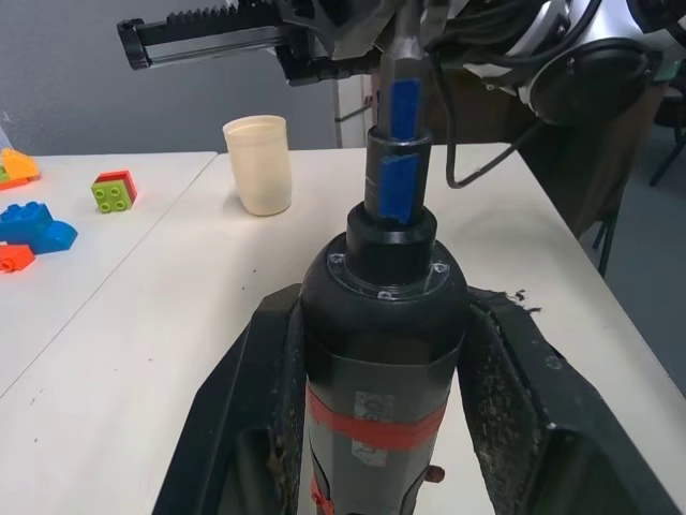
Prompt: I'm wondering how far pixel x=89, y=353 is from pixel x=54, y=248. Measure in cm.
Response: 18 cm

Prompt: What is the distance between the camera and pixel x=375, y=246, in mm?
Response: 71 mm

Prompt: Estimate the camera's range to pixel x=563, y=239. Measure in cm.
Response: 36 cm

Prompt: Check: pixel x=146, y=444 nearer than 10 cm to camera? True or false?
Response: False

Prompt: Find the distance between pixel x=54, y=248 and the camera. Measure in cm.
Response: 41 cm

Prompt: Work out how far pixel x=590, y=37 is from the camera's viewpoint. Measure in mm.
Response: 220 mm

